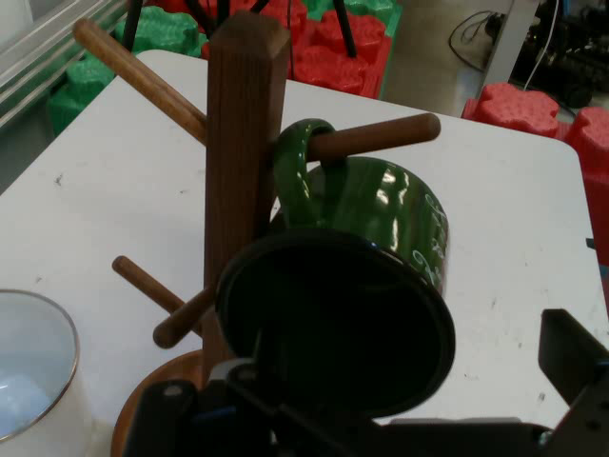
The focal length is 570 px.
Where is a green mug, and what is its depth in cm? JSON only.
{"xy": [333, 300], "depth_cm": 25.5}
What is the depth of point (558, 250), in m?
0.623
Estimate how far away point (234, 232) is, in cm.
22.5
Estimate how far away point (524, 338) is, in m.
0.532
